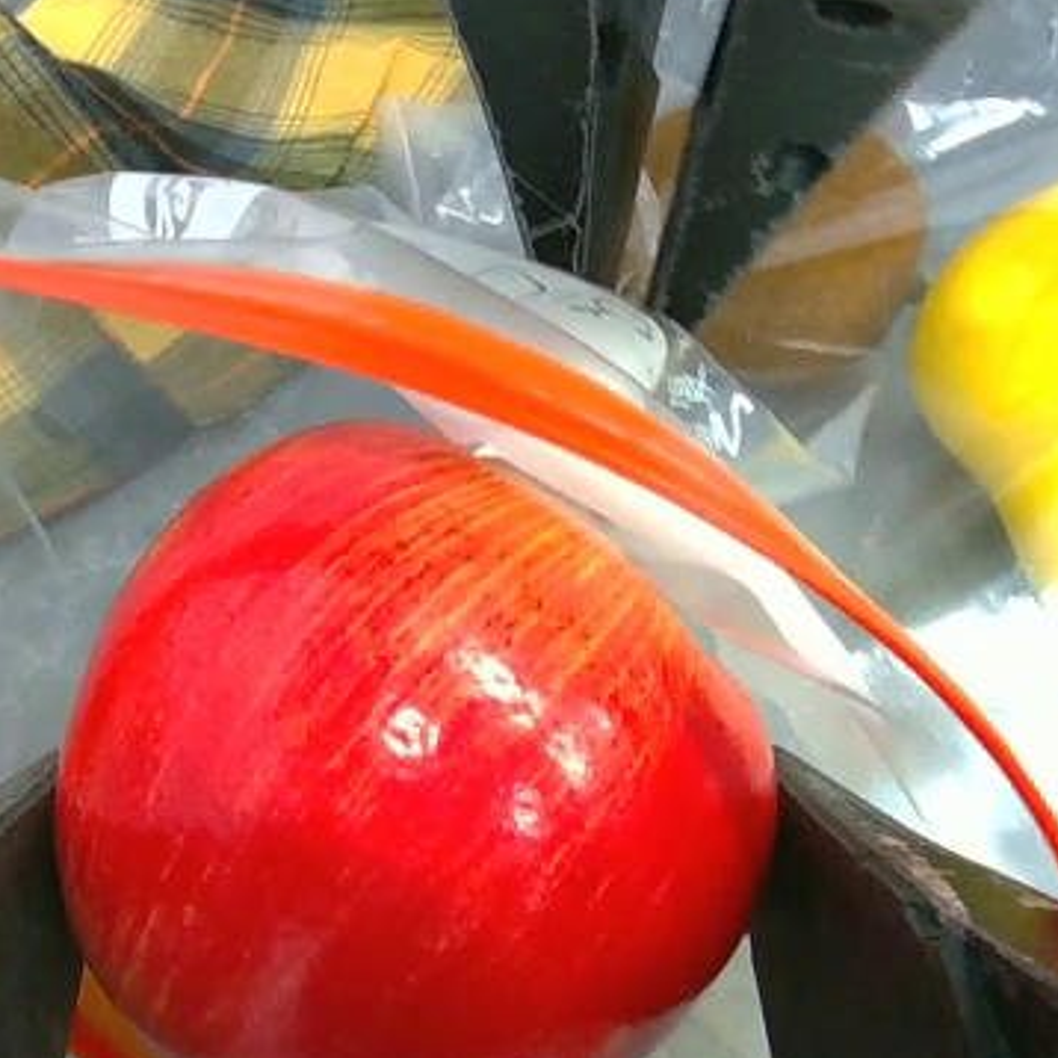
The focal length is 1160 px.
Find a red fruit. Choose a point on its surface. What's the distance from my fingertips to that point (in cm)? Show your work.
Where the fingertips would meet: at (419, 773), depth ≈ 14.9 cm
Red fruit: at (415, 790), depth ≈ 9.7 cm
Forward = object depth - fingertip depth = 9.7 - 14.9 = -5.2 cm
Right of the fingertips ≈ 0.0 cm
Down from the fingertips ≈ -0.5 cm
Total distance = sqrt(forward^2 + right^2 + down^2) = sqrt((-5.2)^2 + 0.0^2 + (-0.5)^2) = 5.2 cm
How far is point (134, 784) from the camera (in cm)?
10.4
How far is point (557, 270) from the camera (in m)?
0.17
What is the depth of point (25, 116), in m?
0.25
